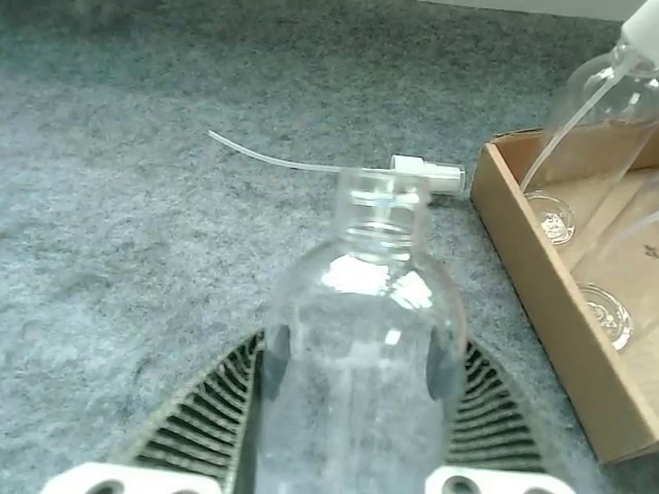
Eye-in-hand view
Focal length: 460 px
**How far from the cardboard box at (535, 279) is point (543, 183)? Reply in plain English.**
Roughly 5.3 cm in a straight line.

**How far from point (246, 61) is point (248, 178)? Reply in plain English.**
Roughly 12.0 cm in a straight line.

**How far from point (176, 90) is point (50, 47)? Reply in plain English.**
Roughly 11.5 cm in a straight line.

**How far from point (494, 227) is point (405, 133)? Reply in plain English.**
Roughly 9.7 cm in a straight line.

**Out of point (248, 178) and point (543, 183), which one is the farther away? Reply in plain English.**
Point (248, 178) lies farther out.

**How far is the cardboard box at (535, 279) from me, looking through this camera? Reply in plain English.**
I'd estimate 21.6 cm.

**From this vantage point, how far off is point (246, 61)? Reply in plain English.**
Estimated at 34.8 cm.

